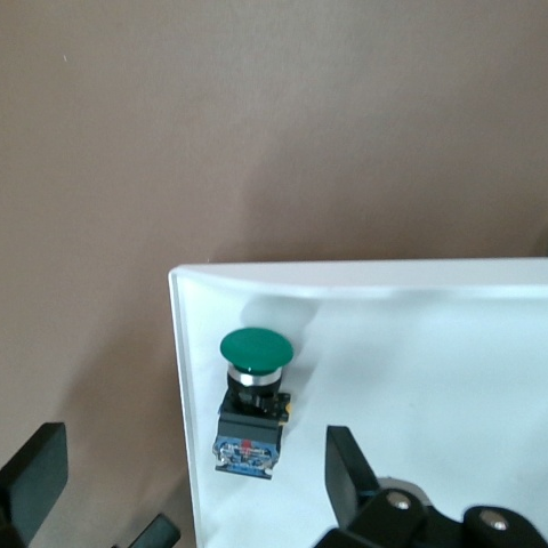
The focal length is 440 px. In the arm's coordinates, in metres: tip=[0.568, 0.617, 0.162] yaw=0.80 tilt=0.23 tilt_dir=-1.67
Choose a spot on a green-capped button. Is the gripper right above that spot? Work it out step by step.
Green-capped button: at (257, 351)
Spot straight below the gripper: (233, 350)
Offset right in the picture ≈ 0.012 m
Offset up in the picture ≈ -0.001 m
Picture right, in the arm's axes = (cos(yaw), sin(yaw)) = (cos(0.80), sin(0.80)) = (0.697, 0.717)
Picture up, in the arm's axes = (-sin(yaw), cos(yaw)) = (-0.717, 0.697)
Move = offset right · picture right + offset up · picture up = 0.012 · (0.697, 0.717) + (-0.001) · (-0.717, 0.697) = (0.009, 0.008) m
New position = tip + move = (0.568, 0.617) + (0.009, 0.008) = (0.577, 0.625) m
Length of the move = √(0.009² + 0.008²) = 0.012 m
Lined up (within 0.02 m)? 0.012 < 0.02, so yes
